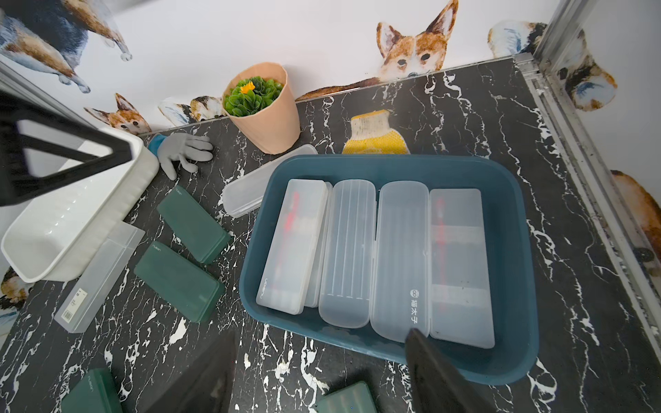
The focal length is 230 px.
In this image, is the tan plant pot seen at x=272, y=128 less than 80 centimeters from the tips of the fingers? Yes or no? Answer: yes
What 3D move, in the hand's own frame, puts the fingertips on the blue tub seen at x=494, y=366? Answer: right by 18.2 centimeters; down by 15.9 centimeters; forward by 8.7 centimeters
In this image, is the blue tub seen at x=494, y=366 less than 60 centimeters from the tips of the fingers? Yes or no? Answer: yes
